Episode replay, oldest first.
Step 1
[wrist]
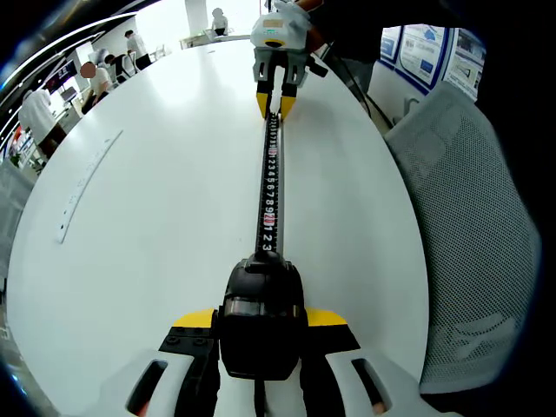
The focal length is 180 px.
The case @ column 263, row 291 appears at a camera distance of 0.08 meters.
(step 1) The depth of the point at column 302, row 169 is 0.23 meters.
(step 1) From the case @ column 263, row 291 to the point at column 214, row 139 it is 0.26 meters.
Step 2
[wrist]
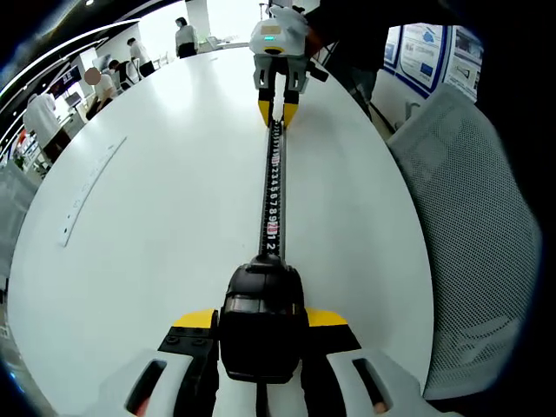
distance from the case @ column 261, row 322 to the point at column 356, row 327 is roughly 0.13 meters
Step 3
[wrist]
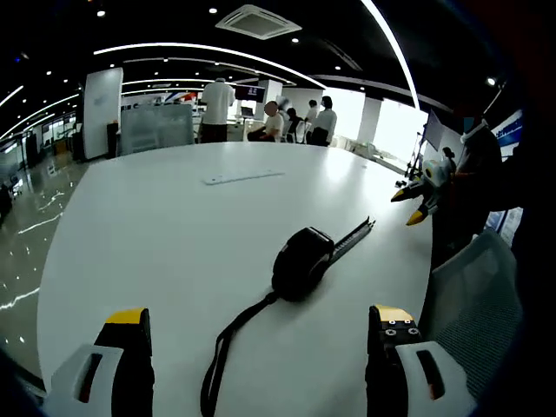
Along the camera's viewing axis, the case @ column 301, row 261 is 0.21 meters out.
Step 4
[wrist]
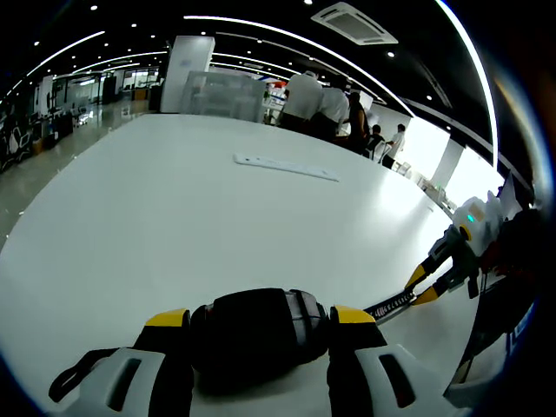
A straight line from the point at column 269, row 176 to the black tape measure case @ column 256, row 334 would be 0.34 meters long.
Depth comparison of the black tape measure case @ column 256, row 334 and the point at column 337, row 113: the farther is the point at column 337, row 113.
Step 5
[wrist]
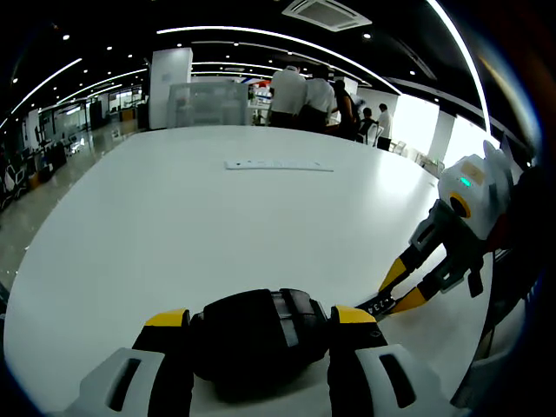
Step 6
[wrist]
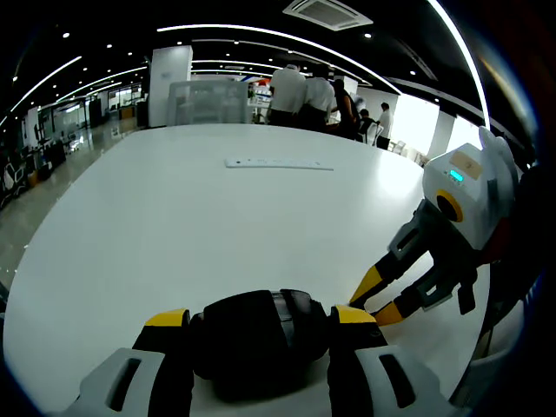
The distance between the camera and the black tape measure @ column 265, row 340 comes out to 0.07 meters.
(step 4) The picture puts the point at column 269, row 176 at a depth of 0.38 meters.
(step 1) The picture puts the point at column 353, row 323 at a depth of 0.15 meters.
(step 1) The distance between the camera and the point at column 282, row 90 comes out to 0.24 meters.
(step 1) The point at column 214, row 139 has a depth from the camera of 0.26 meters.
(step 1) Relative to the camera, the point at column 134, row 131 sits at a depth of 0.30 meters.
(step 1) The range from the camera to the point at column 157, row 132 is 0.28 meters.
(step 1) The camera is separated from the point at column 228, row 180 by 0.22 meters.
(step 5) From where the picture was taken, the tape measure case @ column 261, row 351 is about 0.06 meters away.
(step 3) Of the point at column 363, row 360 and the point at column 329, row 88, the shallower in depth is the point at column 363, row 360.
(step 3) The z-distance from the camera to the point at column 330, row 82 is 4.57 meters.
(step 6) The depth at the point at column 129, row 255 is 0.17 meters.
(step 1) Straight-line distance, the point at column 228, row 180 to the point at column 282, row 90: 0.17 meters.
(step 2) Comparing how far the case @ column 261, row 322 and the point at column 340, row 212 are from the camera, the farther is the point at column 340, row 212.
